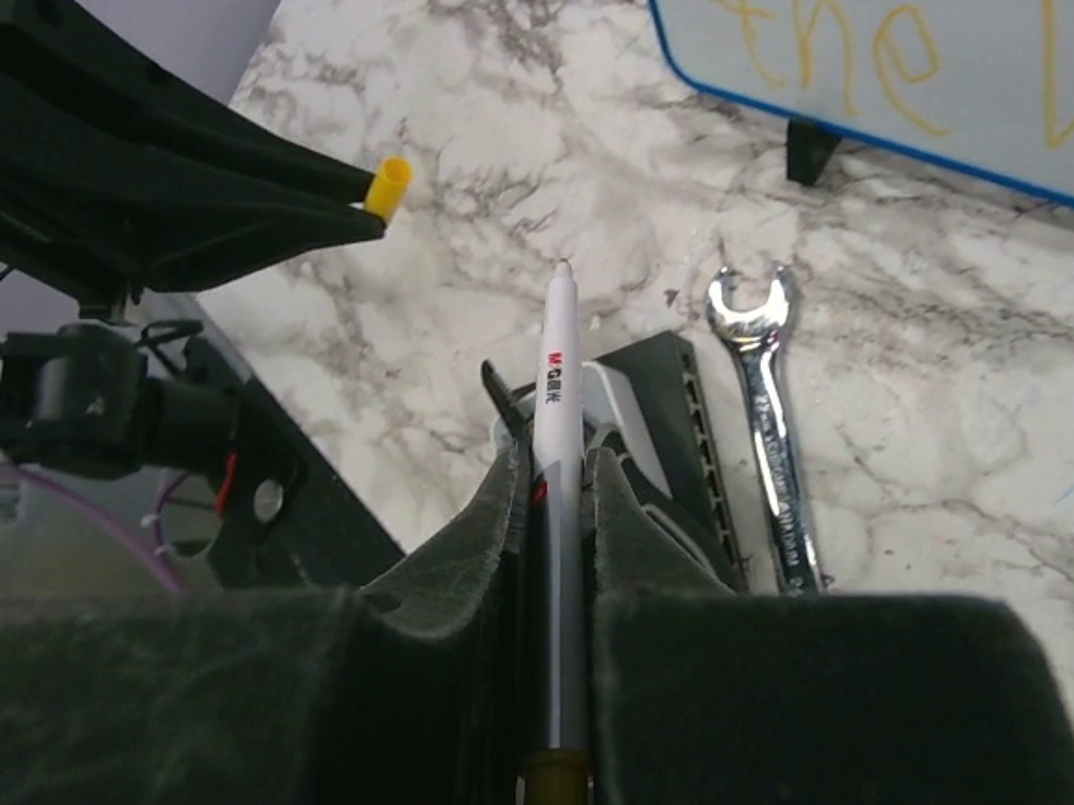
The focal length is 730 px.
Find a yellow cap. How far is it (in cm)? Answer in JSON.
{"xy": [394, 175], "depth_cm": 25.3}
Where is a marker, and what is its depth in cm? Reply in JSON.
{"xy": [559, 763], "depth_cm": 8.0}
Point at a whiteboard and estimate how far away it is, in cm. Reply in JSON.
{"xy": [1008, 49], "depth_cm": 23.5}
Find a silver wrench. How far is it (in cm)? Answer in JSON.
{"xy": [752, 336], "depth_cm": 33.2}
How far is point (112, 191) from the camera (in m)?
0.203
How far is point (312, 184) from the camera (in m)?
0.254
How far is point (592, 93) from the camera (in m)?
0.425
